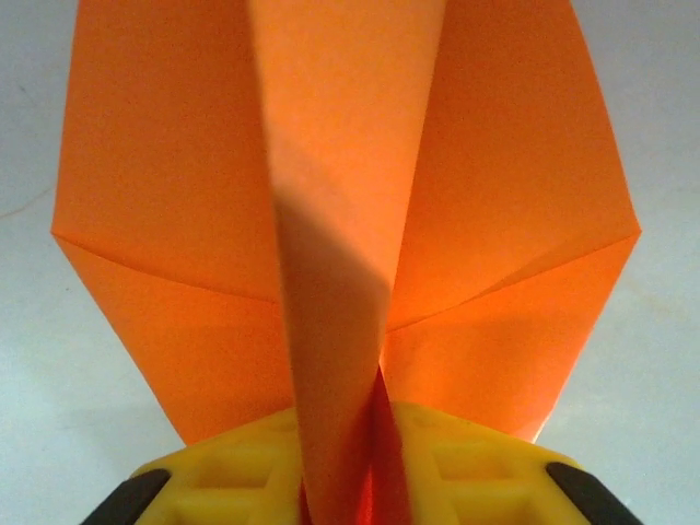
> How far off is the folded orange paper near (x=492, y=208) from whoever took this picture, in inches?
3.3 inches
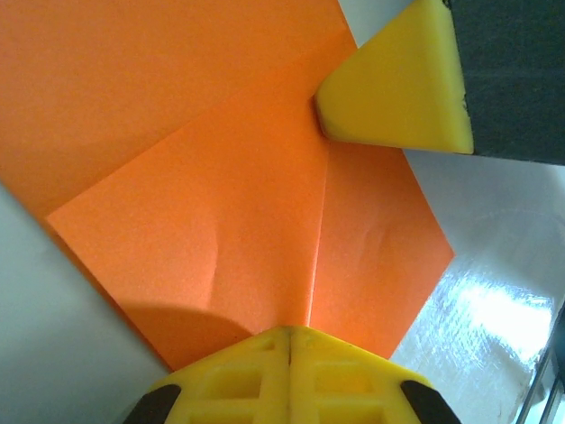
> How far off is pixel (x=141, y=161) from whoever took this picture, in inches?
2.9 inches
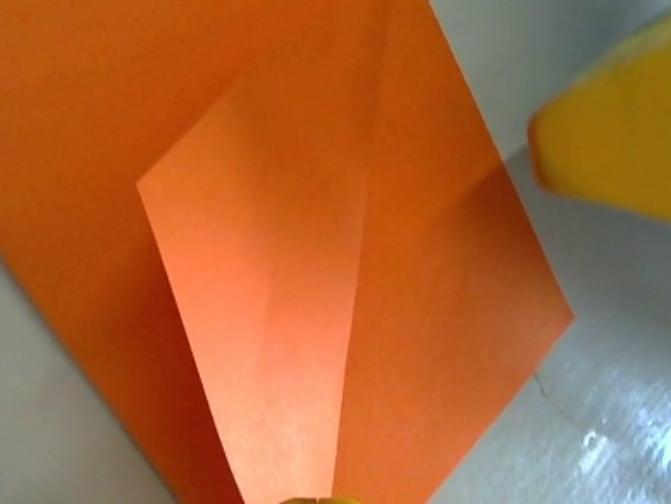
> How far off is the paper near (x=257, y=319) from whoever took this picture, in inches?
4.6 inches
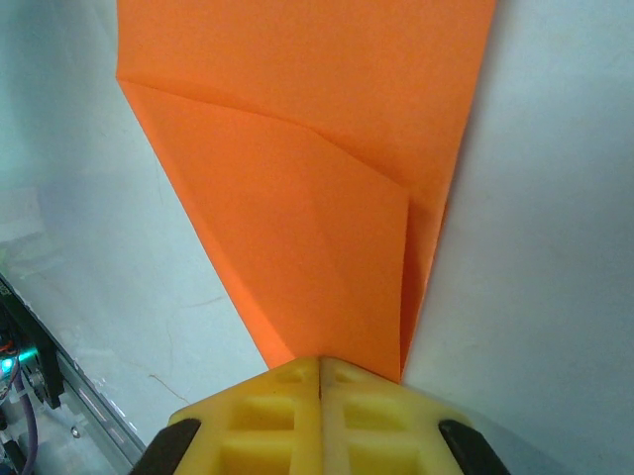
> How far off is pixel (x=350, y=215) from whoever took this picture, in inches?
2.9 inches
